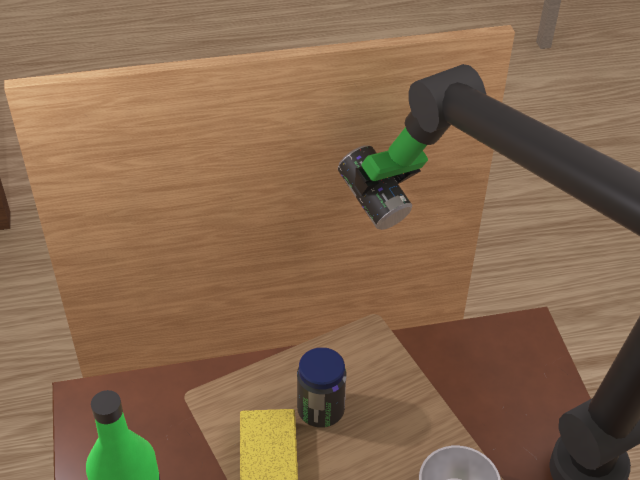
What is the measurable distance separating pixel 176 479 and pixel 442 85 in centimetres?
63.4

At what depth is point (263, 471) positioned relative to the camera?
4.096 feet

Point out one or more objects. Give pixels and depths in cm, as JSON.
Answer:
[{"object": "jar", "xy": [321, 387], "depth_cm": 126.6}]

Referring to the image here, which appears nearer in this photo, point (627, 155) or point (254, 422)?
point (254, 422)

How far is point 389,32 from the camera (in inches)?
123.93

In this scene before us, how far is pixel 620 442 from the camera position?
1.181 metres

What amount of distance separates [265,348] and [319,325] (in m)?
0.116

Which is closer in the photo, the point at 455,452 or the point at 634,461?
the point at 455,452

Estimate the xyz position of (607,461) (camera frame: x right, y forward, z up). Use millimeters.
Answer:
(347, 1192, -268)

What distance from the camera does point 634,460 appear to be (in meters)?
2.065

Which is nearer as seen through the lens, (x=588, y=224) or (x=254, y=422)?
(x=254, y=422)

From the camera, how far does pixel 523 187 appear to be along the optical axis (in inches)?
104.23

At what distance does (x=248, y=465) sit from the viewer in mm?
1254

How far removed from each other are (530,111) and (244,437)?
1855 mm

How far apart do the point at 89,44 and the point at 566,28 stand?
151.9 cm

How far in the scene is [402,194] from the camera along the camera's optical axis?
151.1 cm

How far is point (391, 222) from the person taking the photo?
1528 mm

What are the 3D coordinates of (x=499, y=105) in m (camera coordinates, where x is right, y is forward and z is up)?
(0.229, 1.257, 0.171)
